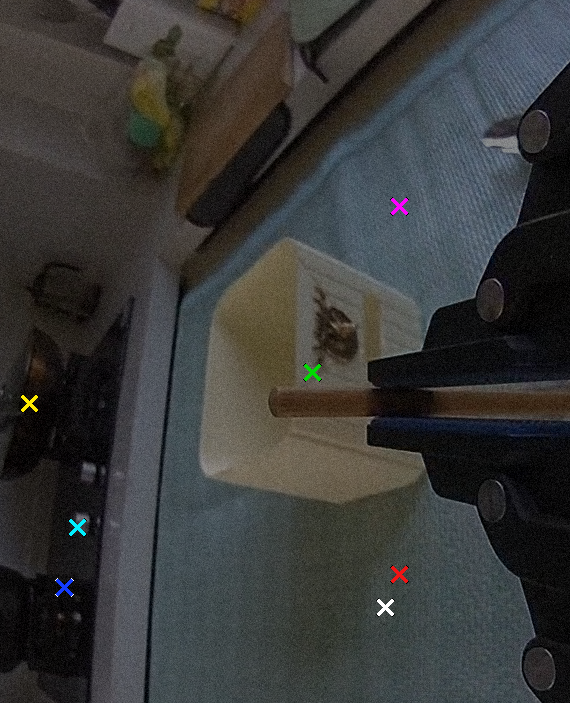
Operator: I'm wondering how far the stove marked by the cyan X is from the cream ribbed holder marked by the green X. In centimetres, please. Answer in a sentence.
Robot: The vector from the cream ribbed holder marked by the green X to the stove marked by the cyan X has a length of 64.1 cm.
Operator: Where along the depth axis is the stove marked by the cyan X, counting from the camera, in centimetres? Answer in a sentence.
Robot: The range from the camera to the stove marked by the cyan X is 80.2 cm.
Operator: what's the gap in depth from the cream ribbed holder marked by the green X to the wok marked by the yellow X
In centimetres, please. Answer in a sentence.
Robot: How much farther the wok marked by the yellow X is than the cream ribbed holder marked by the green X from the camera: 54.3 cm.
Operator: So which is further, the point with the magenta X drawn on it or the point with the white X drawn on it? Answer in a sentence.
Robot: For the point with the magenta X drawn on it versus the point with the white X drawn on it, the deeper object is the point with the magenta X drawn on it.
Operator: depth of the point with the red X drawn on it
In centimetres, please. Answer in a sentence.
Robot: The distance between the lens and the point with the red X drawn on it is 36.7 cm.
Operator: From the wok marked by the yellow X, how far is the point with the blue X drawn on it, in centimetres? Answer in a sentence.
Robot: The actual distance between the wok marked by the yellow X and the point with the blue X drawn on it is close to 33.2 cm.
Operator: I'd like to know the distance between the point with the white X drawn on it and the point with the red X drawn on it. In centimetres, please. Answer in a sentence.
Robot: The direct distance between the point with the white X drawn on it and the point with the red X drawn on it works out to 2.7 cm.
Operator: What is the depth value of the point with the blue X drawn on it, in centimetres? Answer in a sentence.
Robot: In this image, the depth of the point with the blue X drawn on it is roughly 82.8 cm.
